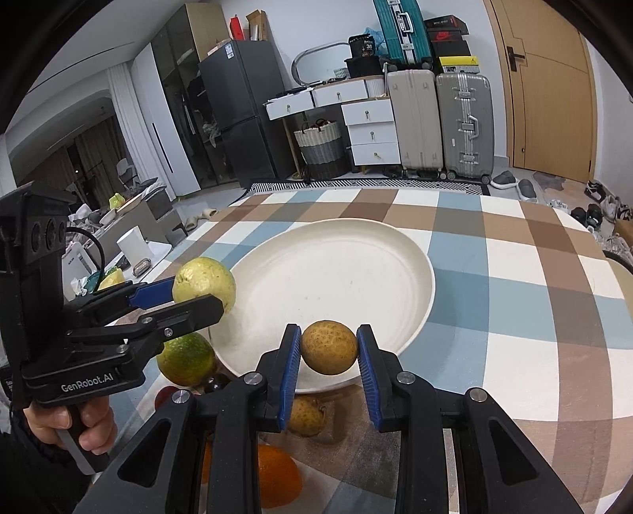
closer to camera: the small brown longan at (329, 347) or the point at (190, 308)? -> the small brown longan at (329, 347)
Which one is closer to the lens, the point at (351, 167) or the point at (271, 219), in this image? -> the point at (271, 219)
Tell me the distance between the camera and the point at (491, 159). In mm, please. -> approximately 1095 millimeters
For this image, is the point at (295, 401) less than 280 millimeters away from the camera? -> yes
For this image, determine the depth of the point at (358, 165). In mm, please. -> approximately 1652 millimeters
